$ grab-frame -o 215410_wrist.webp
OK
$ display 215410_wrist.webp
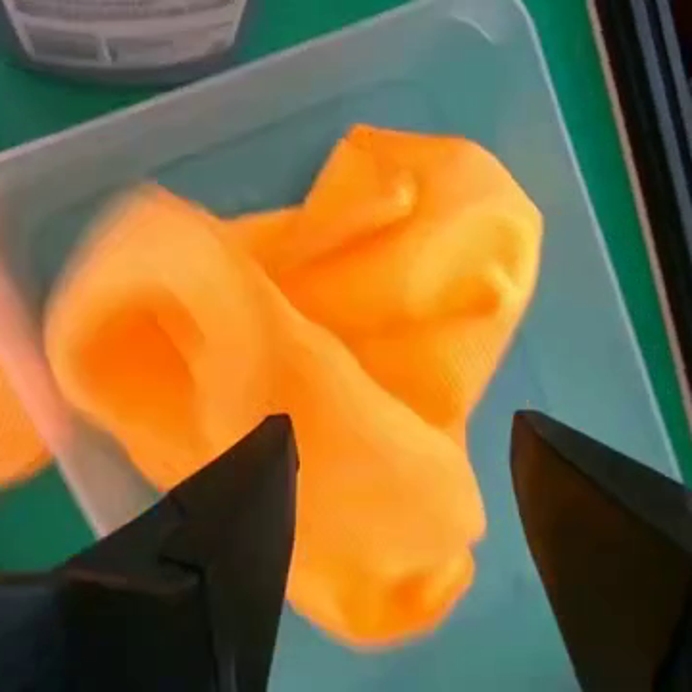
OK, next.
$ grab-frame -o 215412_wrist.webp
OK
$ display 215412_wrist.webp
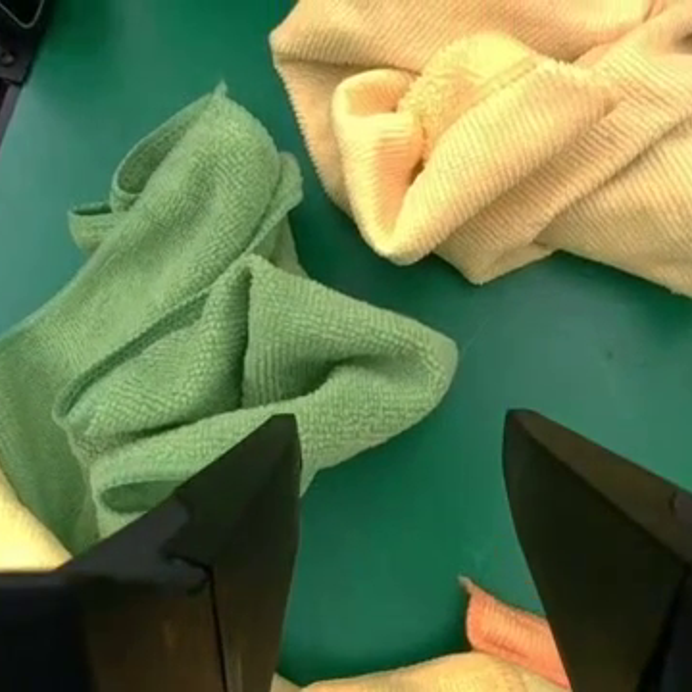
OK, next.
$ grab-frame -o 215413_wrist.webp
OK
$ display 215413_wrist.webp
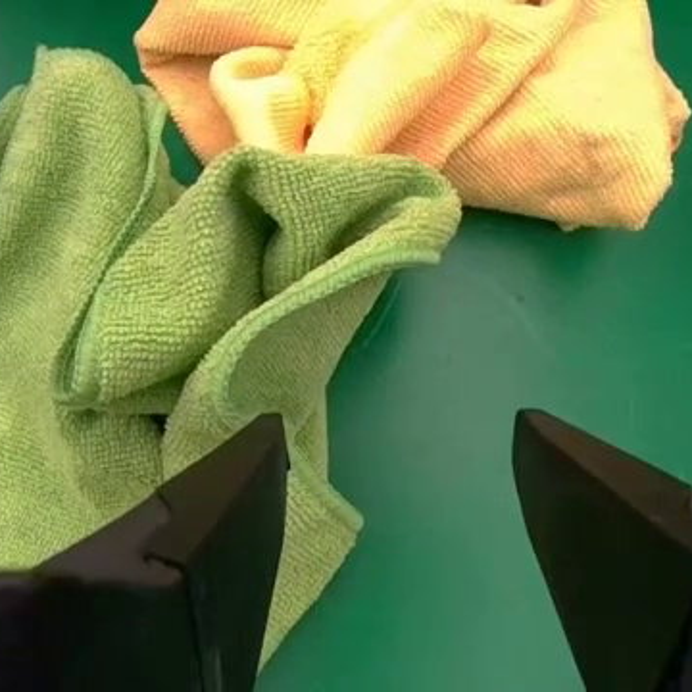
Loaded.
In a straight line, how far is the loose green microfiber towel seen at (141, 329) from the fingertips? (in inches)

3.1 in in a straight line.

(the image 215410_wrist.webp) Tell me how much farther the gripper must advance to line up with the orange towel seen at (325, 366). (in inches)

Around 2.2 in to go.

